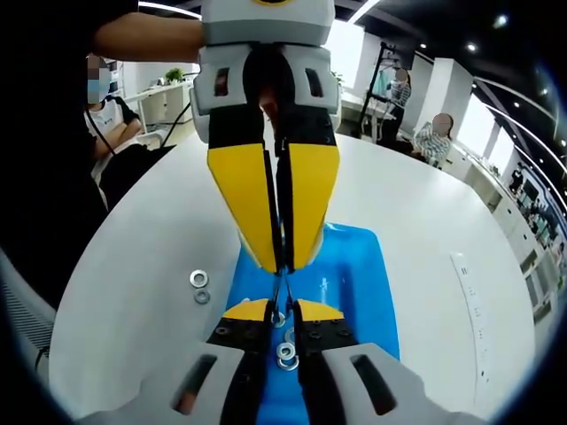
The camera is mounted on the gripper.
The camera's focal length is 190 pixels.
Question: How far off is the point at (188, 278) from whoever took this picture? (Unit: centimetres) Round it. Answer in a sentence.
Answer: The range from the camera to the point at (188, 278) is 16 centimetres.

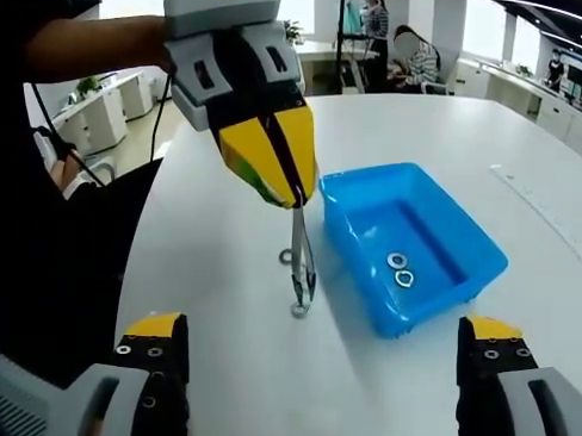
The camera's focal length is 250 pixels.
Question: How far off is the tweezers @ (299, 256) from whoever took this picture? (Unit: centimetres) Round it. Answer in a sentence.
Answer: The range from the camera to the tweezers @ (299, 256) is 15 centimetres.

